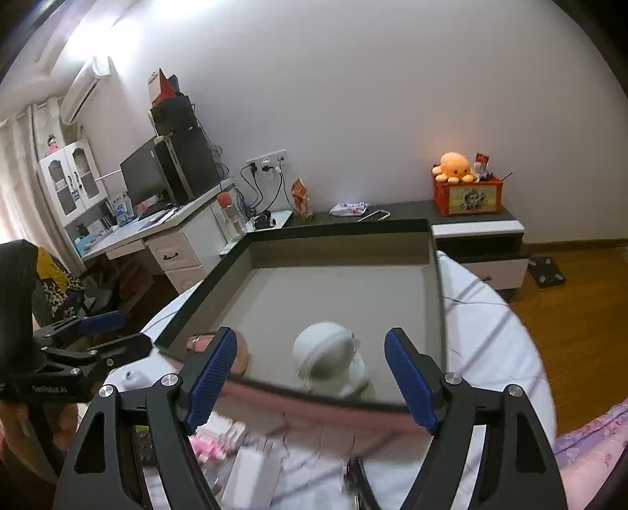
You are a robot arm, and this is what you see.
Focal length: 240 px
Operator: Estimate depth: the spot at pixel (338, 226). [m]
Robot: ~0.325 m
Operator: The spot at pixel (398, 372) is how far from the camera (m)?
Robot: ~0.092 m
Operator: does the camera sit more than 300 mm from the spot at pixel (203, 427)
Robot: no
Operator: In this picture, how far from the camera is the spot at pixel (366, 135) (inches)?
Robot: ~40.4 in
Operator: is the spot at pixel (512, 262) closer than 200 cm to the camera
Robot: yes
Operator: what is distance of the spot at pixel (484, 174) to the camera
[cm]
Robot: ~86.6 cm
